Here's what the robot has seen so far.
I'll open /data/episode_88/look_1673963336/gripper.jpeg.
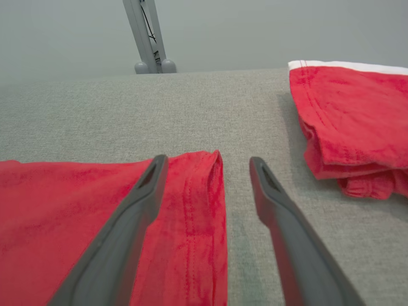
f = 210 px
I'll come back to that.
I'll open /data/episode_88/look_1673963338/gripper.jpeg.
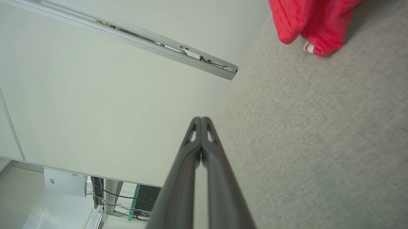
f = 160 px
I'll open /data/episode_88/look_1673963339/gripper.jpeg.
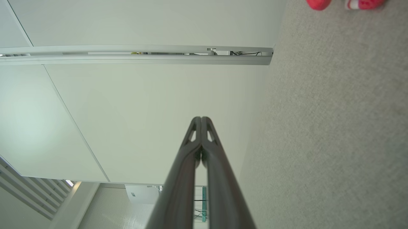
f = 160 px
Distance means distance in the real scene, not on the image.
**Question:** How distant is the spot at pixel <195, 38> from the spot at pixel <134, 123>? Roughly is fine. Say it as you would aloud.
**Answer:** Fifty-six centimetres.

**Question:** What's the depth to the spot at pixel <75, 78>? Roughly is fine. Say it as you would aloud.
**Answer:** Seventy-two centimetres.

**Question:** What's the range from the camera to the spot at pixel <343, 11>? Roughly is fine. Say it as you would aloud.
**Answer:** Fifteen centimetres.

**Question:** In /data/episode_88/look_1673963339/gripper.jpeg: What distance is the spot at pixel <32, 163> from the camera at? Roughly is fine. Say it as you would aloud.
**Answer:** One hundred ten centimetres.

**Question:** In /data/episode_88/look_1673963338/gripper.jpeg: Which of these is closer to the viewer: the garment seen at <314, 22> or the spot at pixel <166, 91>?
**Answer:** The garment seen at <314, 22>.

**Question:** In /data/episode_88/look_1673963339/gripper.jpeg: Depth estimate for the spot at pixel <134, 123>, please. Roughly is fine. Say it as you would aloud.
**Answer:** Eighty-seven centimetres.

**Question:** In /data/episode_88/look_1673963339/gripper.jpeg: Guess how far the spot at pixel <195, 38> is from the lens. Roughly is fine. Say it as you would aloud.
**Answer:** Sixty-one centimetres.

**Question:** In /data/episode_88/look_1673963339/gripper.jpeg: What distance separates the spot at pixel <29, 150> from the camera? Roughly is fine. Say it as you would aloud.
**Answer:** One hundred three centimetres.

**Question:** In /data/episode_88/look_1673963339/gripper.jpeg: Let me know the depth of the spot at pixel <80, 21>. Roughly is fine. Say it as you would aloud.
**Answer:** Fifty-eight centimetres.

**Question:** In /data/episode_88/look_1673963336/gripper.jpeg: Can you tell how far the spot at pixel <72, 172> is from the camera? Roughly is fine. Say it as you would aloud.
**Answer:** Eighteen centimetres.

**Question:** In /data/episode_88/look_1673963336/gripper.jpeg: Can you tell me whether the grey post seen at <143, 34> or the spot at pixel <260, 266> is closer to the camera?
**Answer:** The spot at pixel <260, 266>.

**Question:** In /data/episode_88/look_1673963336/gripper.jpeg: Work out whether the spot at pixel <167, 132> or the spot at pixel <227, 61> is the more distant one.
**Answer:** The spot at pixel <227, 61>.

